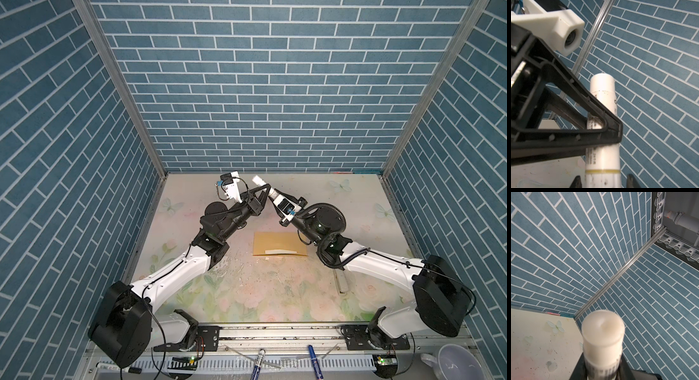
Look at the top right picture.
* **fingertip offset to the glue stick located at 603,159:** Right: 0.2 cm, up: 2.2 cm, back: 0.2 cm
